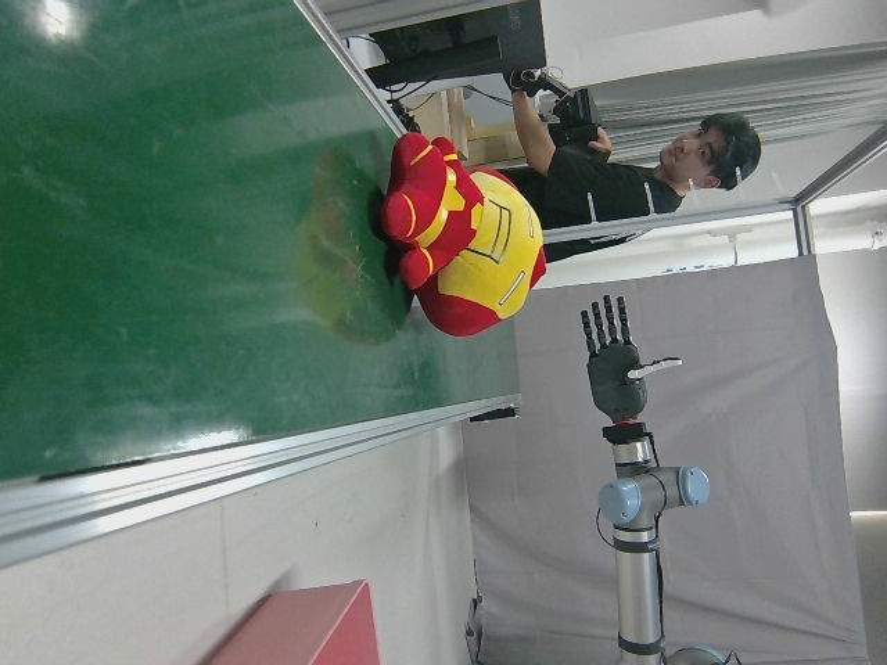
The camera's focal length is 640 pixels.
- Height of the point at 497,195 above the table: 8.5 cm
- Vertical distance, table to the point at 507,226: 9.1 cm
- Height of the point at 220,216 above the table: 0.0 cm
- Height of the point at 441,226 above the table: 4.7 cm
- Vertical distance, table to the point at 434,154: 4.7 cm
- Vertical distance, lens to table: 13.6 cm
